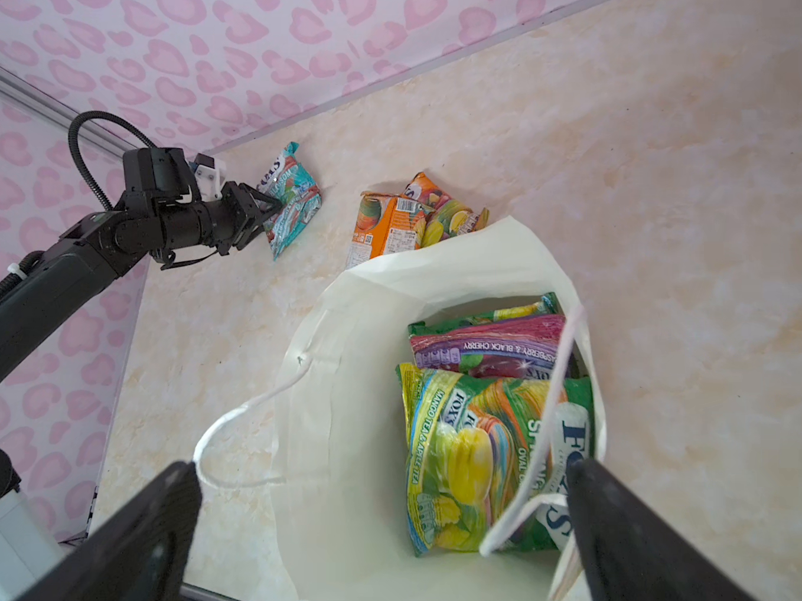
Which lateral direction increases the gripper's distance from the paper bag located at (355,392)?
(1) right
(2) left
1
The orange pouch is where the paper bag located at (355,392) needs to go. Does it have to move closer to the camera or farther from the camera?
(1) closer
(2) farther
2
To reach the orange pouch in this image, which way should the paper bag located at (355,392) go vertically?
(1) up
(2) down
1
